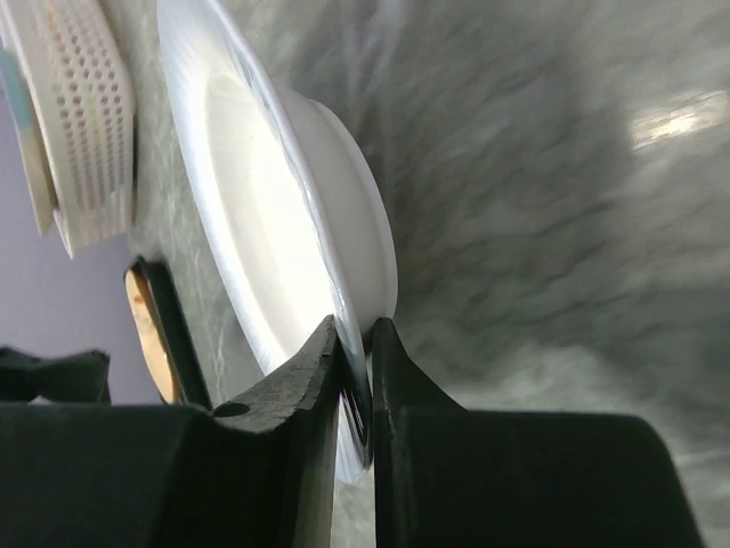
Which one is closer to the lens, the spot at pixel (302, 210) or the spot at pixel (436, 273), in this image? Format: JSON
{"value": "spot at pixel (436, 273)"}
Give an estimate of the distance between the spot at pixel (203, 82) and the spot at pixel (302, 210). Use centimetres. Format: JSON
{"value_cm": 6.4}
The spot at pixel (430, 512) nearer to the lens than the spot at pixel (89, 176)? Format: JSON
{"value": true}
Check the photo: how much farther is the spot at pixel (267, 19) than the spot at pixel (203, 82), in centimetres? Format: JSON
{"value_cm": 4.0}
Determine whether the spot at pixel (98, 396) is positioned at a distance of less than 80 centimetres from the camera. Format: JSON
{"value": true}
